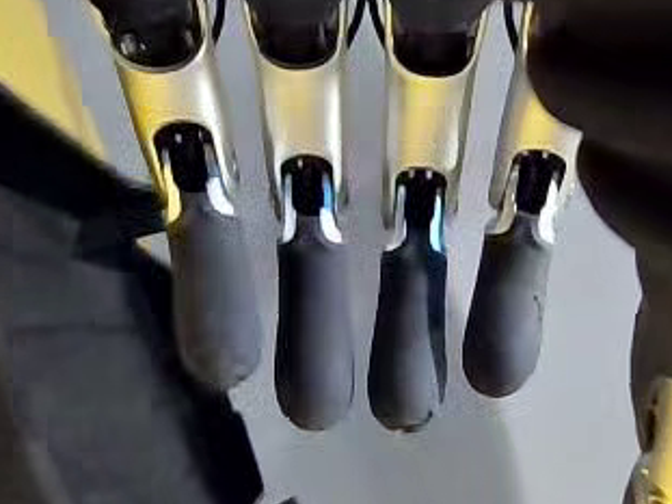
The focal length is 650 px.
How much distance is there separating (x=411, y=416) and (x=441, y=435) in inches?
24.95

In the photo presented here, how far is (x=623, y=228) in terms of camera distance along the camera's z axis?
0.08 metres

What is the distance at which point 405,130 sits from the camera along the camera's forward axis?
0.461 feet

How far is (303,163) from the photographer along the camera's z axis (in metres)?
0.14

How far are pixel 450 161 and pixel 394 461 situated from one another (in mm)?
662

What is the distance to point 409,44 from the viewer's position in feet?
0.41

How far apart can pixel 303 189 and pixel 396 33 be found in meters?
0.04

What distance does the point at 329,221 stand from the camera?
0.493ft

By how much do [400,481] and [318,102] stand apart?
2.287ft

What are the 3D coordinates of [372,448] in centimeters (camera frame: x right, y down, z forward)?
(4.3, 22.9, 74.8)

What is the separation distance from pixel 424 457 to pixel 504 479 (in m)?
0.10

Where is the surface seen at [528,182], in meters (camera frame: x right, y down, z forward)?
(0.042, -0.015, 0.140)

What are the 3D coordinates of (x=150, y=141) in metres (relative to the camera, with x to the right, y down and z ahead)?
(-0.032, -0.019, 0.124)

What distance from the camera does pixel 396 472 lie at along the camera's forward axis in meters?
0.75

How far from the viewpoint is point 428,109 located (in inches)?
5.34

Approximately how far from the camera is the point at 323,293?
151 mm

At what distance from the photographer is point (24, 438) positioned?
4.26 inches
